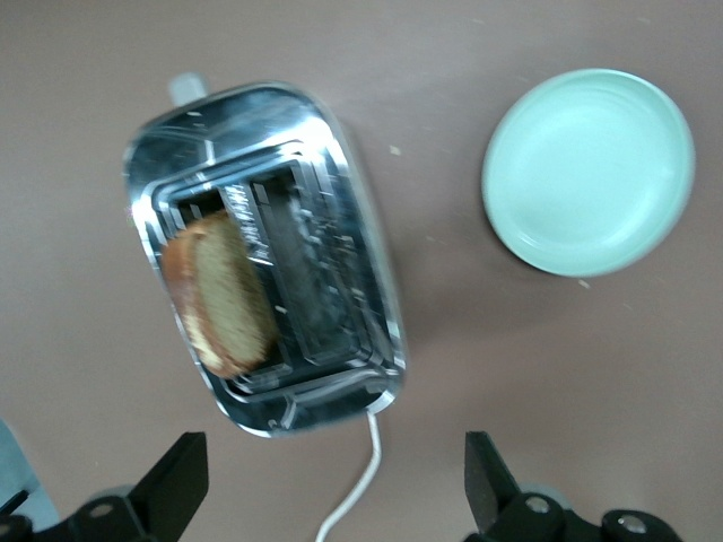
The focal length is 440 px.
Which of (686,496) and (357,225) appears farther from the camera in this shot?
(686,496)

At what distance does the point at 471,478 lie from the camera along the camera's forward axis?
140 mm

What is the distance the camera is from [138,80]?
0.44 meters

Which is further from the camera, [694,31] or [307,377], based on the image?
[694,31]

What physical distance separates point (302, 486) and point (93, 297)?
0.34m

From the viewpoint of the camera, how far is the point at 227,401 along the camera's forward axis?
1.071ft

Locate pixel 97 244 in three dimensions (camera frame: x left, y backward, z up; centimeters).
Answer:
(30.1, -48.9, 3.5)

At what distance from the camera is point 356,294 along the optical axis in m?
0.31

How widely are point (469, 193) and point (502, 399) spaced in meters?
0.25

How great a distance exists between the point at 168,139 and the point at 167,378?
34.7 centimetres

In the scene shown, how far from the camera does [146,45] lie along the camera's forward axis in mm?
435

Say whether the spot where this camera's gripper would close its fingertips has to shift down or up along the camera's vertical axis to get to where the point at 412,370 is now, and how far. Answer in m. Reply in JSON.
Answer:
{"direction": "down", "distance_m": 0.050}

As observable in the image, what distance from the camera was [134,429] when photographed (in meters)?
0.55

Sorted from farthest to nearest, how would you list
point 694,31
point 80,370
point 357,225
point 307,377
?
point 80,370 > point 694,31 > point 307,377 > point 357,225

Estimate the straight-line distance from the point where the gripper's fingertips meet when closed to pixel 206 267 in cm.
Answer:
16.0

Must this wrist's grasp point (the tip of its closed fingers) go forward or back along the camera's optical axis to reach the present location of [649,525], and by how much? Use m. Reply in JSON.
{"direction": "back", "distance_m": 0.072}

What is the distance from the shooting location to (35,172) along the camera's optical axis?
47.2 cm

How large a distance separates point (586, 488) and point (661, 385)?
160 millimetres

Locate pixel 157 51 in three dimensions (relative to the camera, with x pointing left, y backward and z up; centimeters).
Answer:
(20.9, -43.6, 22.6)

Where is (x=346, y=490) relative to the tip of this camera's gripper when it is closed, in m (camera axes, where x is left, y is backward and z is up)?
(0.014, -0.396, -0.214)

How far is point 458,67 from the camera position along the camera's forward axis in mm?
431

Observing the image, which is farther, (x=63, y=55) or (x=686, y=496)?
(x=686, y=496)

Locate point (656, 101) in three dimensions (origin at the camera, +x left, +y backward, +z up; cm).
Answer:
(-27.8, -41.3, 16.6)

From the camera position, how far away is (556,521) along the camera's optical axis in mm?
98

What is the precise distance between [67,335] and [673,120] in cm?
69.8

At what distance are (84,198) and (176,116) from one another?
10.79 inches

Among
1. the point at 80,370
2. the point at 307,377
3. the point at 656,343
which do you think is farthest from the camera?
the point at 80,370
